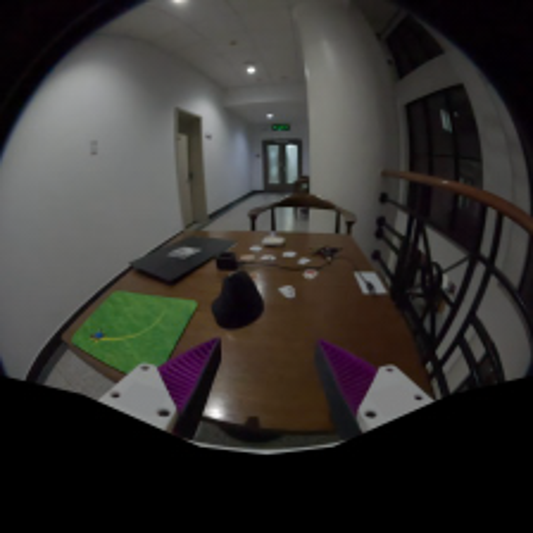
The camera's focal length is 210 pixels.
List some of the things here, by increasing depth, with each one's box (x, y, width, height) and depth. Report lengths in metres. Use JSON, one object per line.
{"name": "green mat", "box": [71, 290, 126, 84], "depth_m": 0.315}
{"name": "black hat", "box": [212, 271, 52, 57], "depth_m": 0.355}
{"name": "white card", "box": [355, 271, 33, 24], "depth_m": 0.451}
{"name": "small black box", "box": [217, 252, 21, 19], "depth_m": 0.531}
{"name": "black laptop", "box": [131, 238, 105, 48], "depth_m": 0.561}
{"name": "wooden chair", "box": [247, 193, 110, 43], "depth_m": 1.348}

